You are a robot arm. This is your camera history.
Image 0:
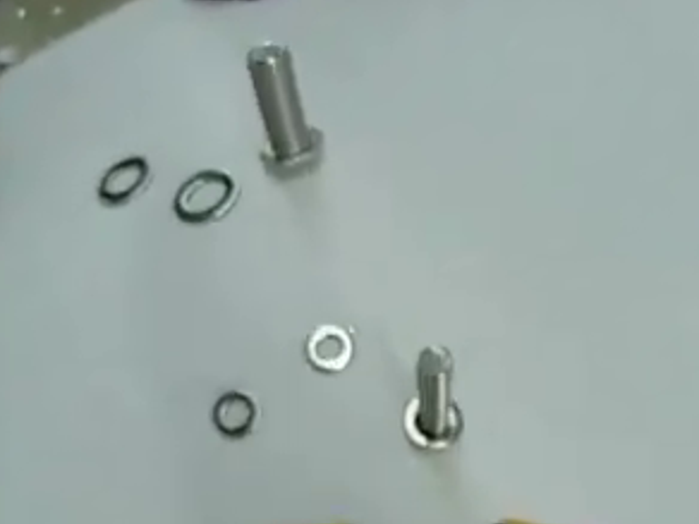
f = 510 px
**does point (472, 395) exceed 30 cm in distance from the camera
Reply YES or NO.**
NO.

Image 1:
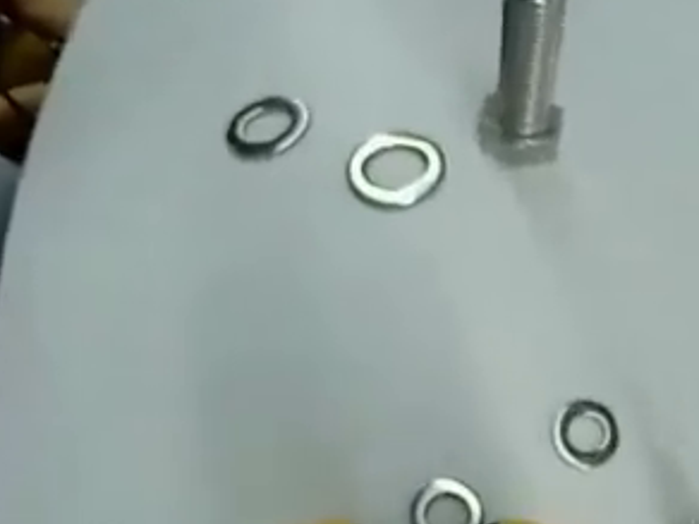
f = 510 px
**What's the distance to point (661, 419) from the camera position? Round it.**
12 cm.

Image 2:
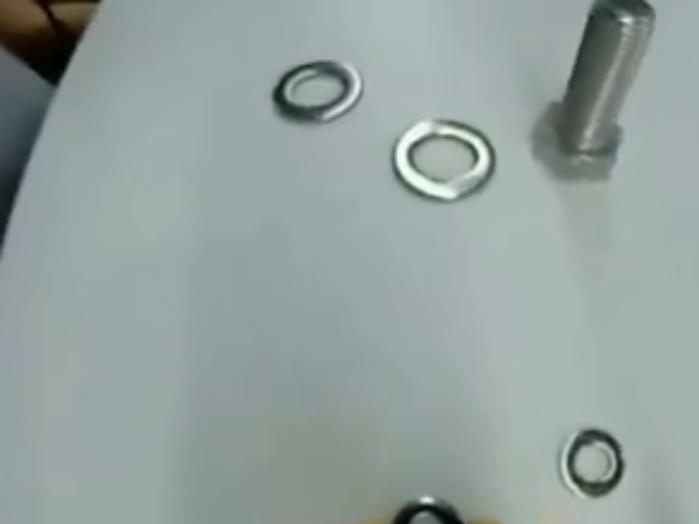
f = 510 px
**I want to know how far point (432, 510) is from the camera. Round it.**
12 cm.

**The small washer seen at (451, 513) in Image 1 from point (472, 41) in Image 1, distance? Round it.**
20 cm.

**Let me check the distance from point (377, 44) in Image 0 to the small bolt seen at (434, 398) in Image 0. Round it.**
26 cm.

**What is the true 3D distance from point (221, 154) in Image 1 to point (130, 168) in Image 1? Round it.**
5 cm.

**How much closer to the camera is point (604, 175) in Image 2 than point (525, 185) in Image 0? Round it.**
7 cm.

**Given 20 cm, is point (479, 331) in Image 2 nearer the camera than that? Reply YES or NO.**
YES.

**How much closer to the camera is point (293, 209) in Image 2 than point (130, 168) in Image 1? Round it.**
4 cm.

